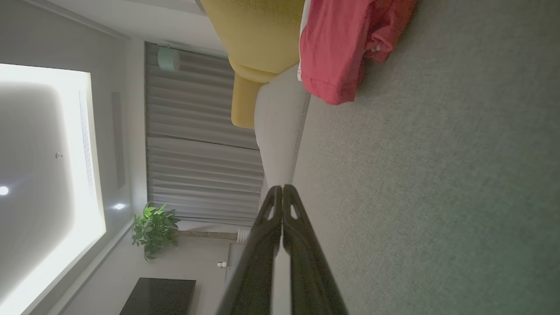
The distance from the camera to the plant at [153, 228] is 337.4 cm.
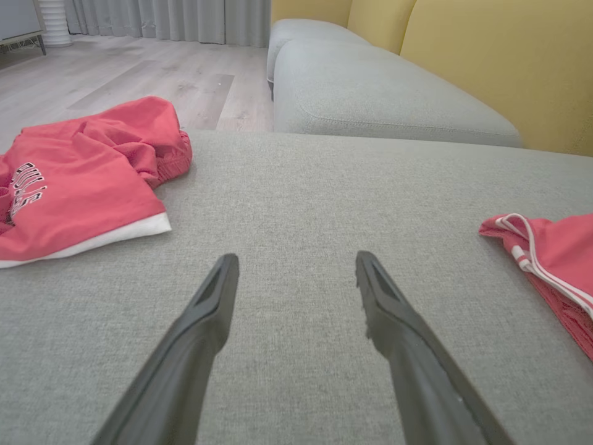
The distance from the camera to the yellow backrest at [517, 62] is 80.1 cm.
